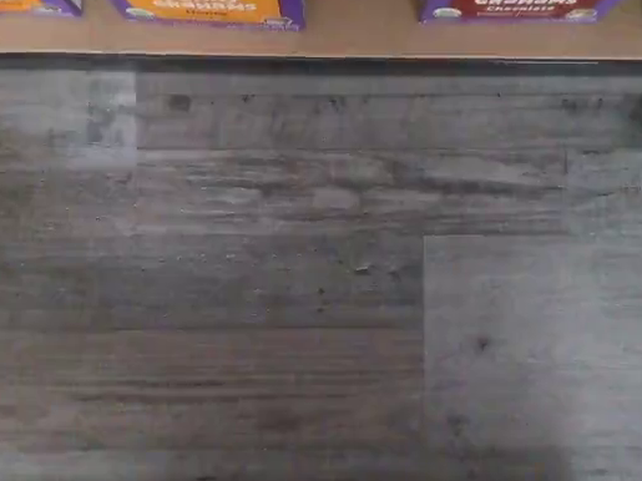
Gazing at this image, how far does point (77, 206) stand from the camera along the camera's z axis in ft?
2.147

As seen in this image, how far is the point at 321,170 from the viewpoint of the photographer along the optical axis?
0.655 meters

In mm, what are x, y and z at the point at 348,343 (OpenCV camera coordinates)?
(24, 89, 648)

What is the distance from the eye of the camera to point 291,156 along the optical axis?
655mm

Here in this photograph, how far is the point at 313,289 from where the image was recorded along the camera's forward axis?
2.134 feet

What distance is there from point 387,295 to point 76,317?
268mm

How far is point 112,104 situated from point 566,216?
1.328ft

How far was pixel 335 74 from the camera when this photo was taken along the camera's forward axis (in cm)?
65.8

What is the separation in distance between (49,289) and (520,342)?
408 millimetres

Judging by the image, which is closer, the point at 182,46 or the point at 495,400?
the point at 182,46

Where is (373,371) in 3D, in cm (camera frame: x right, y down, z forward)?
(4.5, 11.4, 64.7)

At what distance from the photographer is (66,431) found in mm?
647

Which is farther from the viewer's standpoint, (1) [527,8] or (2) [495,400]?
(2) [495,400]

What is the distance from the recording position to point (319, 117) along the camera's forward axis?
2.155 ft

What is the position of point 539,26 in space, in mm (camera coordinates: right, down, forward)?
(170, -166, 588)

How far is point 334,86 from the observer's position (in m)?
0.658

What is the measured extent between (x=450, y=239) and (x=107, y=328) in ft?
1.003

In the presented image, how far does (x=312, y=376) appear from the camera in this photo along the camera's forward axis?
0.647m

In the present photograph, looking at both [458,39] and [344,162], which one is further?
[344,162]

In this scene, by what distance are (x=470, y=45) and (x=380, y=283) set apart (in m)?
0.209

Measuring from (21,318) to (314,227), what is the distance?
262 millimetres

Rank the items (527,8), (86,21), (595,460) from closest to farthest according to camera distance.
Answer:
(527,8)
(86,21)
(595,460)

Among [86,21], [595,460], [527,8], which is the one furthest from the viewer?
[595,460]
